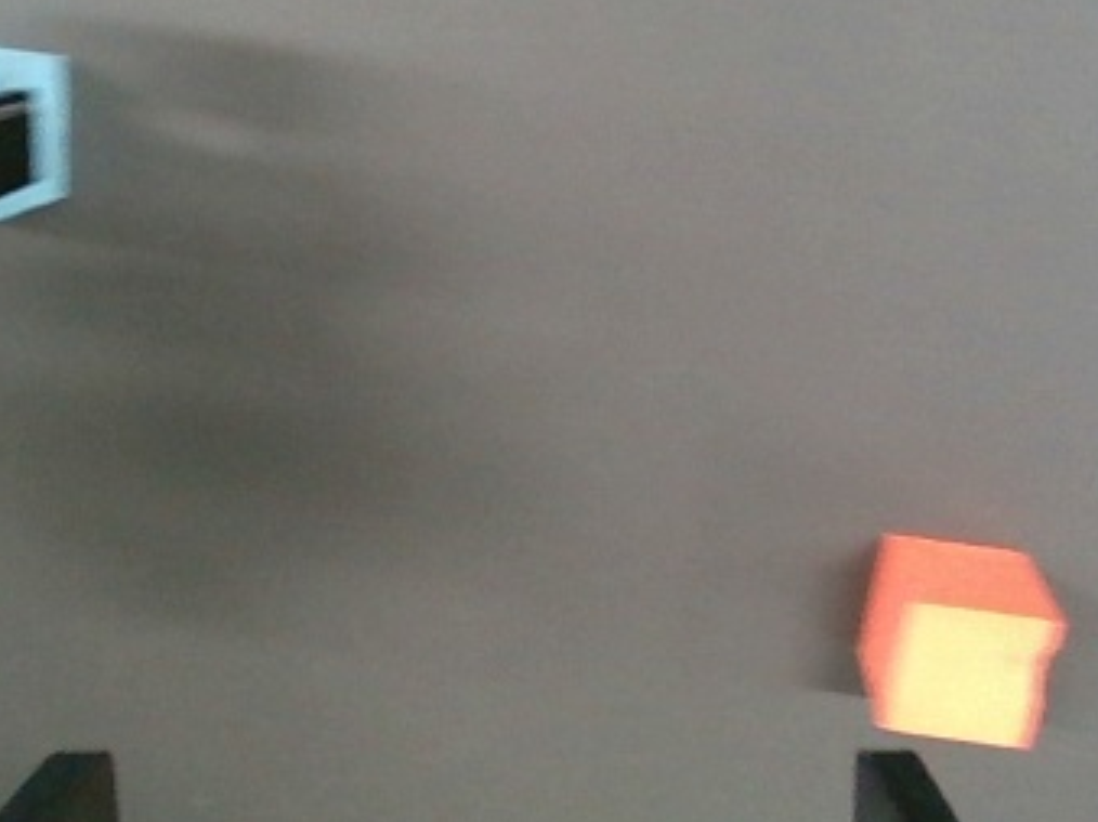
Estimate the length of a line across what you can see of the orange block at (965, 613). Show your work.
Actual size ~ 8.3 cm
Endpoints: (948, 735), (975, 545)
Size in pixels = sqrt((975 - 948)**2 + (735 - 545)**2) = 192 px
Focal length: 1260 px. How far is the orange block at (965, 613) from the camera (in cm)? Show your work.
Distance from the camera = focal length * actual size / size in pixels = 1260 * 8.3 / 192 = 54.5 cm
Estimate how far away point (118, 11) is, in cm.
52.2
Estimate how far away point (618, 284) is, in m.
0.540
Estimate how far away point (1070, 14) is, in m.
0.489
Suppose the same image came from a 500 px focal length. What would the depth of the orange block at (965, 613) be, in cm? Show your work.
Distance from the camera = focal length * actual size / size in pixels = 500 * 8.3 / 192 = 21.6 cm
